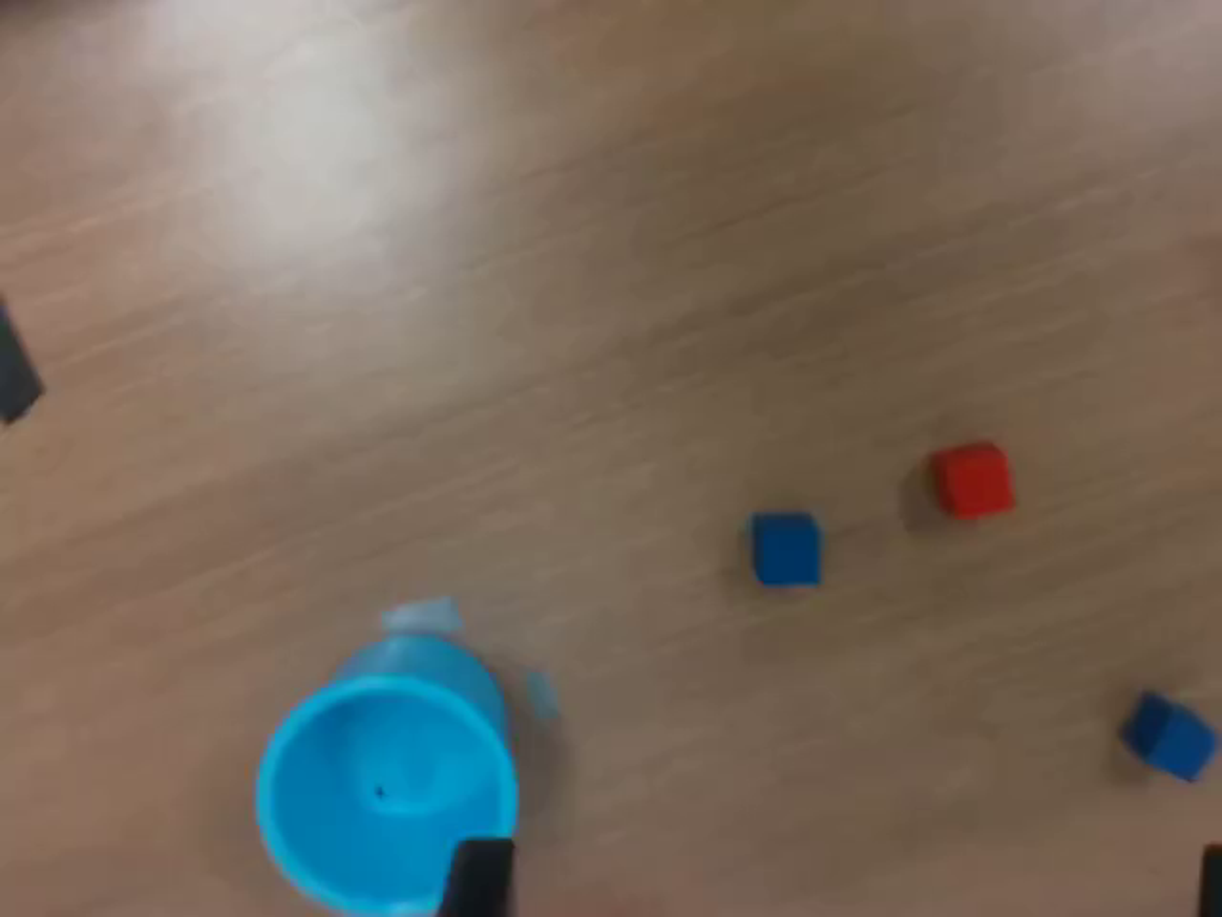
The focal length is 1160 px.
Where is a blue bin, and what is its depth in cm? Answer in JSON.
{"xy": [388, 768], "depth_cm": 52.4}
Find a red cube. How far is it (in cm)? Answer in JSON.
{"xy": [969, 472], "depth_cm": 48.6}
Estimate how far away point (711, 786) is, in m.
0.536
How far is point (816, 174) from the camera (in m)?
0.490
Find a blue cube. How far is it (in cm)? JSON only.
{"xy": [787, 539], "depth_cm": 48.8}
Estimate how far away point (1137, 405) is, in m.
0.509
